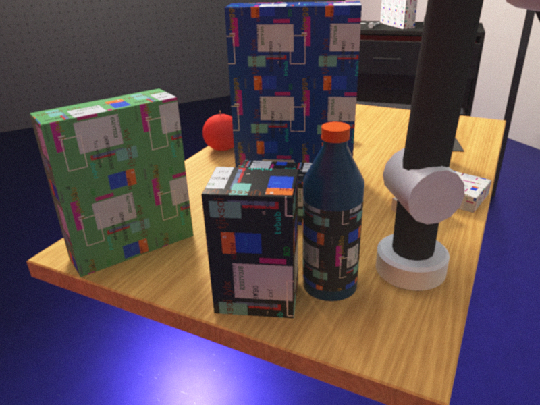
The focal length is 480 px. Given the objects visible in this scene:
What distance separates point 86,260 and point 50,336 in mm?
1139

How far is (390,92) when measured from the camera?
7.196 ft

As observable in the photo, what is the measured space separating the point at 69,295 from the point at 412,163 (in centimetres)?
157.9

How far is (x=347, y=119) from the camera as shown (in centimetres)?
79.1

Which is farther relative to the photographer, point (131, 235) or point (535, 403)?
point (535, 403)

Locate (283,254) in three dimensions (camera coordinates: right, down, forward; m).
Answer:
(0.014, 0.056, 0.516)

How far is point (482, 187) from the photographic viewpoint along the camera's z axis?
2.547 feet

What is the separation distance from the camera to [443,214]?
1.810ft

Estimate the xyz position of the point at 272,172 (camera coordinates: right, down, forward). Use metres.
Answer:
(0.003, -0.033, 0.535)

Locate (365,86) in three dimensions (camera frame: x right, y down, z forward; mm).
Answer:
(440, -536, 2216)

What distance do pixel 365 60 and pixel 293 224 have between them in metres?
1.69

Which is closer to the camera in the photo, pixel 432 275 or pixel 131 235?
pixel 432 275

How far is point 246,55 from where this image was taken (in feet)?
2.50

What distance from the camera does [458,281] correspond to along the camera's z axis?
1.996 ft

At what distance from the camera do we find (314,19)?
2.376 feet

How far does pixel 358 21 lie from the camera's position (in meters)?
0.72

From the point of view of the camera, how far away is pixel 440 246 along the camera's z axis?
0.62m

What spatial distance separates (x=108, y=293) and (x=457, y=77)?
486mm

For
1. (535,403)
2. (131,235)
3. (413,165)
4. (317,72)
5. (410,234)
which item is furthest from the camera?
(535,403)

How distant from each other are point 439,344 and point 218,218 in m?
0.27

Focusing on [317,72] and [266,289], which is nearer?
[266,289]

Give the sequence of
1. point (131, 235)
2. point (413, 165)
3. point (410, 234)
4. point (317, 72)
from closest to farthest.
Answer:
1. point (413, 165)
2. point (410, 234)
3. point (131, 235)
4. point (317, 72)

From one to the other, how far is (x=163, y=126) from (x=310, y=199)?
228 mm
